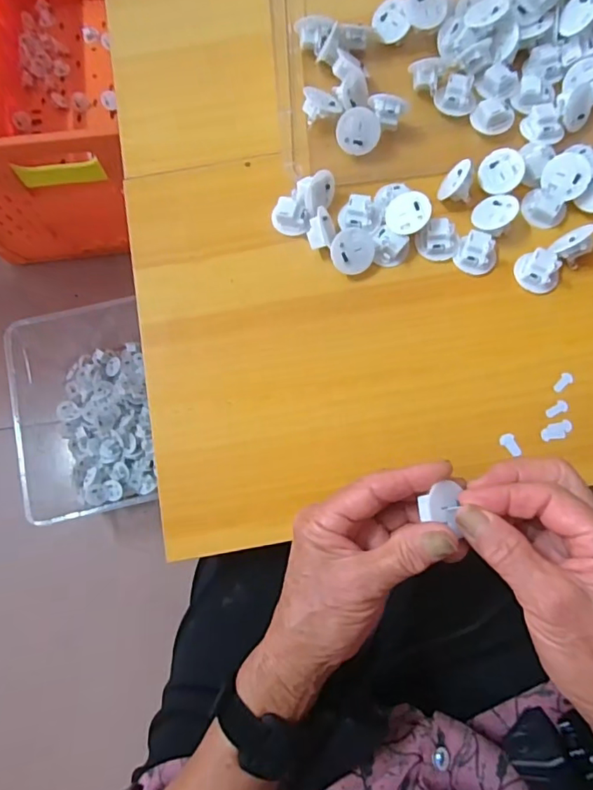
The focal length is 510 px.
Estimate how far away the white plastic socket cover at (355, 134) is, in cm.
39.8
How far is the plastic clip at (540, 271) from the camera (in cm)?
37.8
